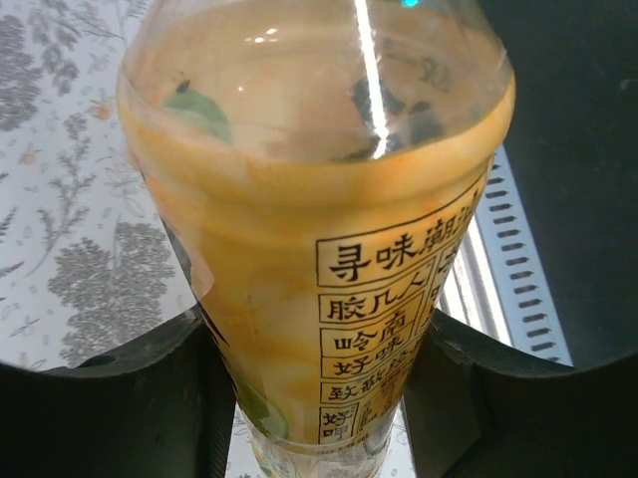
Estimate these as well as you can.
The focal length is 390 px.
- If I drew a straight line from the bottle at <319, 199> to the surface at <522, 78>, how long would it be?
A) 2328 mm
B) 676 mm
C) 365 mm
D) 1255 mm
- C
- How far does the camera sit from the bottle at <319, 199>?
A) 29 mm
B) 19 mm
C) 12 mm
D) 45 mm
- D
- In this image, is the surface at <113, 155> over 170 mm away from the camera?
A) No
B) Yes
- B
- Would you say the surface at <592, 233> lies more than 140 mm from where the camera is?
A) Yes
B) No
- A
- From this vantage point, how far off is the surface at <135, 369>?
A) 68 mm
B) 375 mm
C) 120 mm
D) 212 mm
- A
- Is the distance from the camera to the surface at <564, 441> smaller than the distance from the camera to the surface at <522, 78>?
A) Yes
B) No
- A
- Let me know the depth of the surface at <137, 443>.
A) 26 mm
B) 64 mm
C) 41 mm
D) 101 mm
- B
